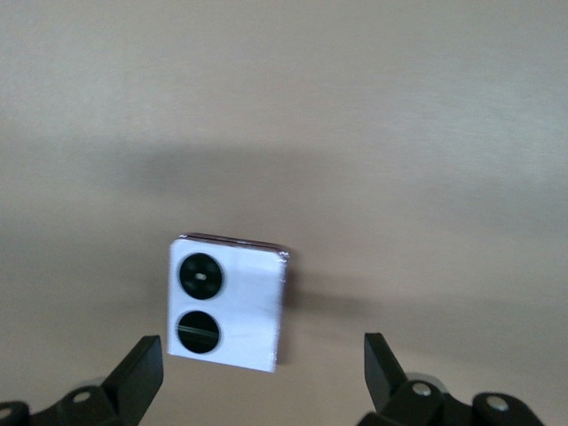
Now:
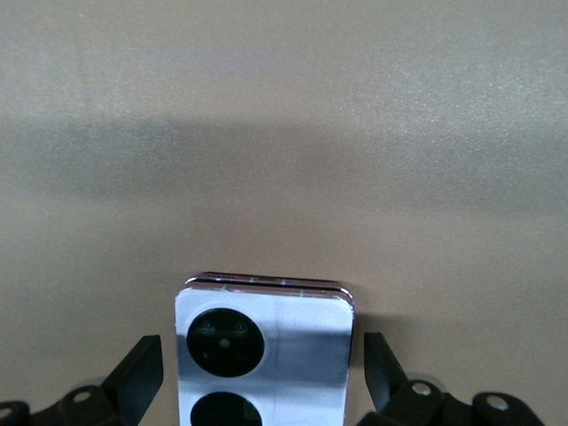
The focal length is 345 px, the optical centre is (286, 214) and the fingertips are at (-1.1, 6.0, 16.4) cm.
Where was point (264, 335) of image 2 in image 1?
[225, 273]
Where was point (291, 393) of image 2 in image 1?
[241, 315]
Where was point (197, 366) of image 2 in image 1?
[182, 290]
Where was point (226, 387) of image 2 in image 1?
[200, 307]
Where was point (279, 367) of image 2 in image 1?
[234, 296]
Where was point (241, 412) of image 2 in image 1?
[209, 325]
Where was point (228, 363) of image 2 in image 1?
[202, 290]
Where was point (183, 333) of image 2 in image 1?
[174, 267]
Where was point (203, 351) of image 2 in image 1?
[186, 281]
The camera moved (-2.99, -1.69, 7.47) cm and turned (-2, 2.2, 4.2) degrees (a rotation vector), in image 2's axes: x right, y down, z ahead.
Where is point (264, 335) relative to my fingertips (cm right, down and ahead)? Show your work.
In image 1: (225, 273)
Lens distortion: small
Without the rotation = (225, 273) rotated by (2, -2.2, -4.2) degrees = (216, 266)
Parallax in y = 266 - 335 = -69 px
Pixels from centre = 266 - 214 = 52 px
Depth = (focal length * move down - pixels from centre * move ahead) / parallax = (345 * (-1.69) - 52 * 7.47) / (-69) = (-583.05 - 388.44) / (-69) = -971.49 / (-69) = 14.1 cm
Right of the camera = (x - centre x) * depth / focal length = (264 - 286) * 14.1 / 345 = -0.9 cm
Down from the camera = (y - centre y) * depth / focal length = (335 - 214) * 14.1 / 345 = 4.9 cm
From the fingertips = (right, down, depth) - fingertips = (-0.9, 4.9, 14.1) - (-1.1, 6.0, 16.4) = (0.2, -1.1, -2.3) cm
Would closing now pinch that exact spot? maybe
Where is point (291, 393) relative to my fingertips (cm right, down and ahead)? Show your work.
In image 1: (241, 315)
Lens distortion: small
Without the rotation = (241, 315) rotated by (2, -2.2, -4.2) degrees = (235, 306)
Parallax in y = 306 - 393 = -87 px
Pixels from centre = 306 - 214 = 92 px
Depth = (focal length * move down - pixels from centre * move ahead) / parallax = (345 * (-1.69) - 92 * 7.47) / (-87) = (-583.05 - 687.24) / (-87) = -1270.29 / (-87) = 14.6 cm
Right of the camera = (x - centre x) * depth / focal length = (291 - 286) * 14.6 / 345 = 0.2 cm
Down from the camera = (y - centre y) * depth / focal length = (393 - 214) * 14.6 / 345 = 7.6 cm
From the fingertips = (right, down, depth) - fingertips = (0.2, 7.6, 14.6) - (-1.1, 6.0, 16.4) = (1.3, 1.6, -1.8) cm
Would closing now pinch that exact spot? maybe
